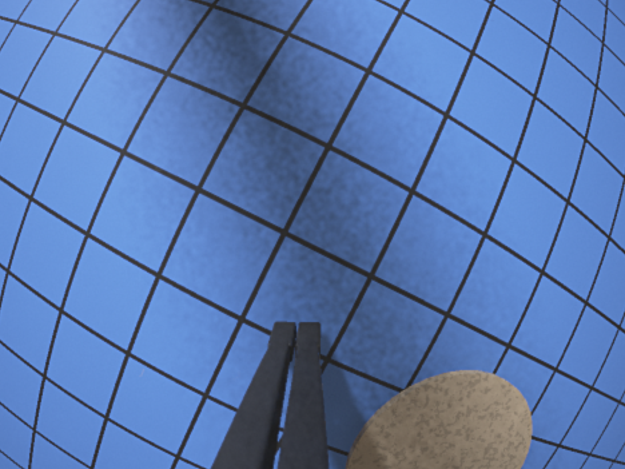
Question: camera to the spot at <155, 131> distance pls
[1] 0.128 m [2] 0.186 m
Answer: 1

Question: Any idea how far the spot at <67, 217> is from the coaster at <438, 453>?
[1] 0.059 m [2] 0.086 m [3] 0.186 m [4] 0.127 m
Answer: 3

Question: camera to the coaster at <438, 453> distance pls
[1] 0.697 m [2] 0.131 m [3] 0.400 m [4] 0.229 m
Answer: 2

